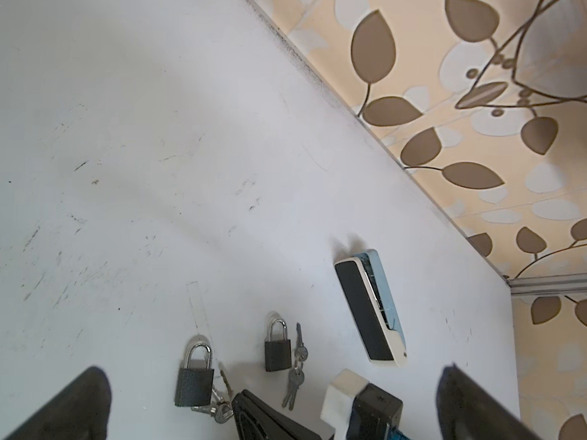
Starting at the middle of the photo, does the path to the small black padlock at [195, 380] head away from or towards the left border?

Towards.

Listing them left to right as the camera sees them, which should I name first, the small black padlock at [195, 380] or the key at [300, 347]?

The small black padlock.

